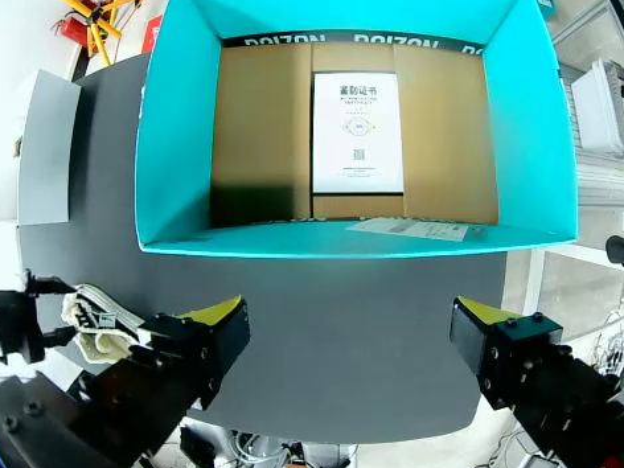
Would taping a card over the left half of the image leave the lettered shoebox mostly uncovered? no
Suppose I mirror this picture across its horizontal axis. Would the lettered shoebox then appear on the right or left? left
